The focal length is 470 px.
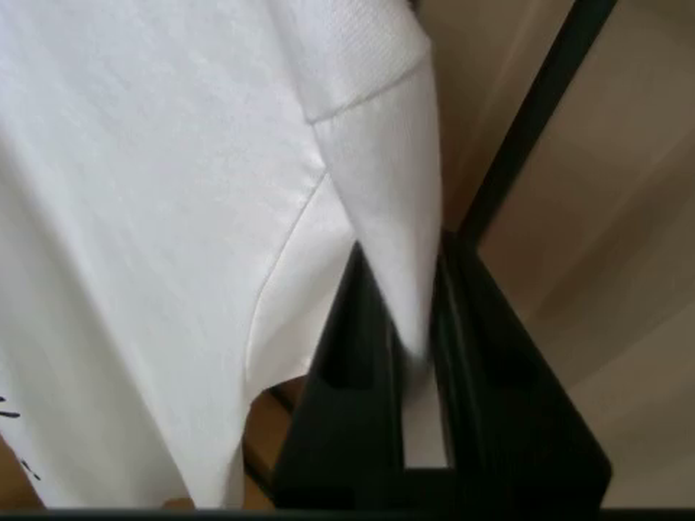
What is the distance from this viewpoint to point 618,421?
0.673 metres

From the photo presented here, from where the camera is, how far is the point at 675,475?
0.645 meters

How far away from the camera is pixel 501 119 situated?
0.597m

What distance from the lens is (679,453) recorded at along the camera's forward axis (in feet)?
2.036
